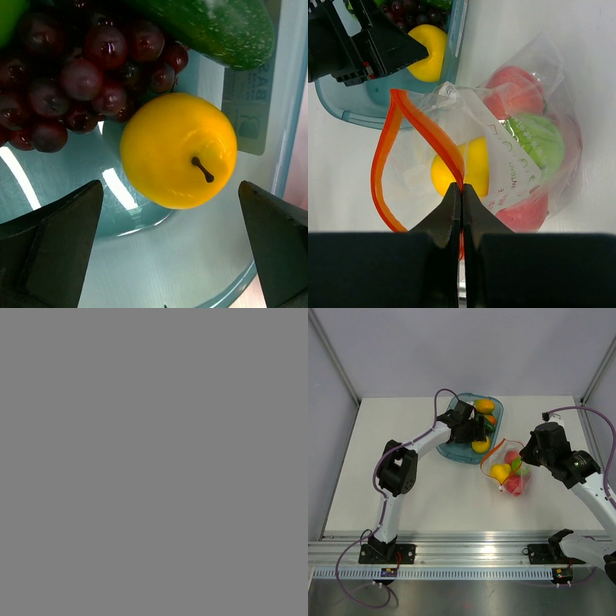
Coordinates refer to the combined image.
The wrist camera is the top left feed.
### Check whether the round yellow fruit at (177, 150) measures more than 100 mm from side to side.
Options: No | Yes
No

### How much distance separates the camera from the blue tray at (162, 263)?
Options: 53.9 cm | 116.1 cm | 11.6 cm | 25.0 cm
25.0 cm

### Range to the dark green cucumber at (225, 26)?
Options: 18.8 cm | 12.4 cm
12.4 cm

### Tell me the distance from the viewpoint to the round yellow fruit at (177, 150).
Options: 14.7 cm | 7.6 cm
14.7 cm

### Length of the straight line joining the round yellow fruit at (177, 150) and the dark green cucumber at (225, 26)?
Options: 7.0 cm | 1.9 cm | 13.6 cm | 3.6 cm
7.0 cm

